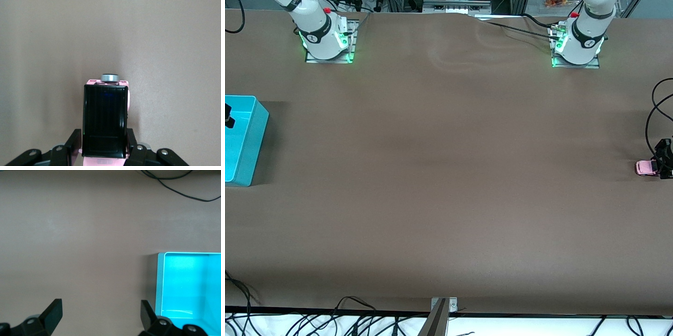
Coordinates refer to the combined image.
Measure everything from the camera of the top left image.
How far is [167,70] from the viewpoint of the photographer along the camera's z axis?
17.1 cm

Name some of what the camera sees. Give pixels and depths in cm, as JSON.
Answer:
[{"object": "jeep", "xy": [105, 119], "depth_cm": 12.1}]

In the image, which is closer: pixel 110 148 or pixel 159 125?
pixel 110 148

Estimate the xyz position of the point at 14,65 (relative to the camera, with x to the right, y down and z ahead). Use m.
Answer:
(-0.130, -0.025, 0.178)

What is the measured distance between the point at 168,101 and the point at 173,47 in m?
0.069

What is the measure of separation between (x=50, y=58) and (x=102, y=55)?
2.73 inches

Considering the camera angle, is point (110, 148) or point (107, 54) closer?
point (110, 148)

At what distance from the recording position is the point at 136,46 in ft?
0.566

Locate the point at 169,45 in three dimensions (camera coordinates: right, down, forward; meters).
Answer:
(0.074, -0.051, 0.171)

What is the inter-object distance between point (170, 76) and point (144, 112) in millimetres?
57

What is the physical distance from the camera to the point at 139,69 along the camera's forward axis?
0.172 metres

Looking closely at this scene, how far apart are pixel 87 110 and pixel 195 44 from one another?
0.157 metres

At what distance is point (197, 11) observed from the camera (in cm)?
17.0

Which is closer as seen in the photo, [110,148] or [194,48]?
[110,148]

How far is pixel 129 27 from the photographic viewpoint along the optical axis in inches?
6.81

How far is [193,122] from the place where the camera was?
0.170 metres

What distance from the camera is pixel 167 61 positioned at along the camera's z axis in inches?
6.74

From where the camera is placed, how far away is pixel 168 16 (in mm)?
171
